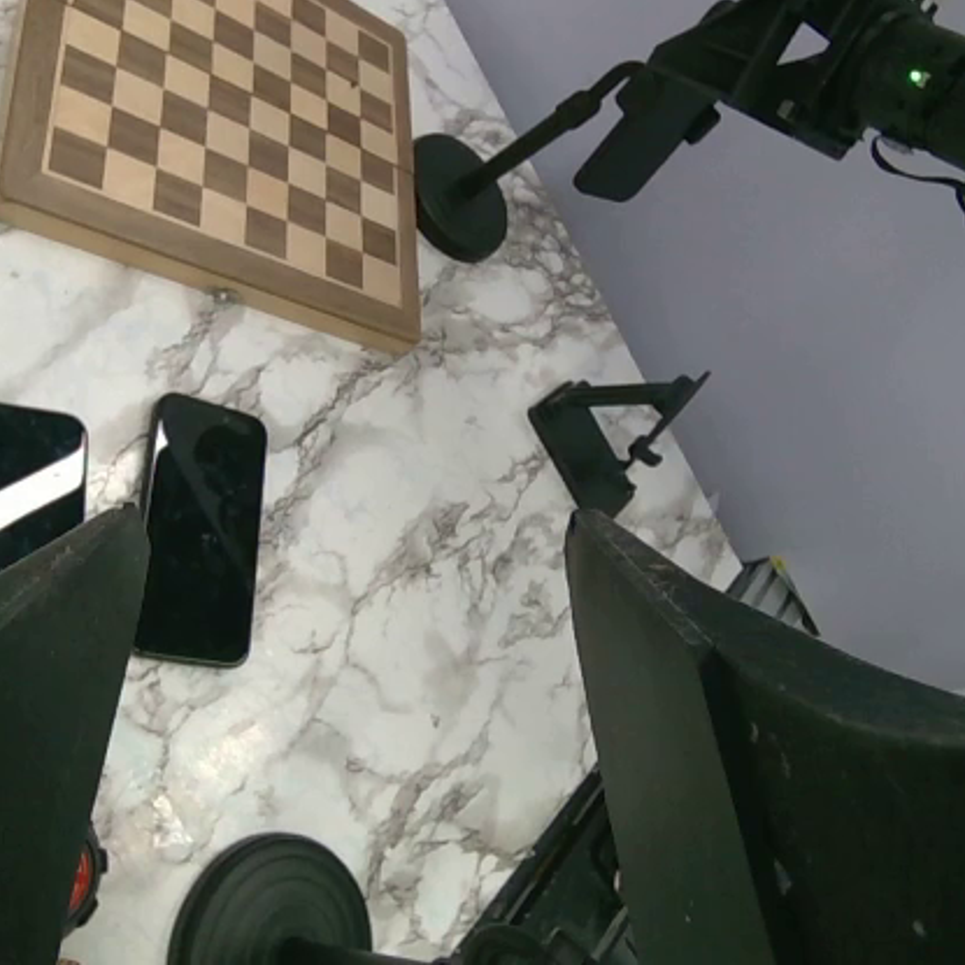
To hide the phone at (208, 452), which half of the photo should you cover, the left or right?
Left.
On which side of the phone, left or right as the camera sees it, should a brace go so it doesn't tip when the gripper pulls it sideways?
Right.
